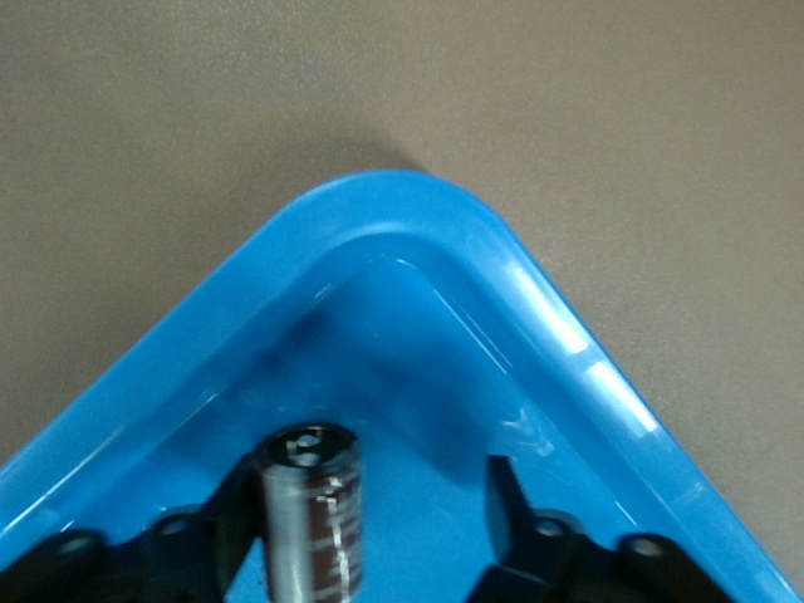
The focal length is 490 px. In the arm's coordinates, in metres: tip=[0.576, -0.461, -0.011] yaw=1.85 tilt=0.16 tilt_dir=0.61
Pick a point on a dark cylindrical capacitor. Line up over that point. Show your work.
Dark cylindrical capacitor: at (312, 523)
Spot straight below the gripper: (375, 490)
Gap right in the picture ≈ -0.015 m
Gap up in the picture ≈ 0.017 m, ignoring height (the point only appears below the landing spot because of the viewpoint)
Picture right, in the arm's axes = (cos(yaw), sin(yaw)) = (cos(1.85), sin(1.85)) = (-0.276, 0.961)
Picture up, in the arm's axes = (-sin(yaw), cos(yaw)) = (-0.961, -0.276)
Move = gap right * picture right + gap up * picture up = -0.015 * (-0.276, 0.961) + 0.017 * (-0.961, -0.276) = (-0.012, -0.019) m
Goal = tip + move = (0.576, -0.461) + (-0.012, -0.019) = (0.564, -0.480) m
Distance to move = sqrt((-0.012)^2 + (-0.019)^2) = 0.022 m
Already lined up (within 0.02 m)? 0.022 >= 0.02, so no
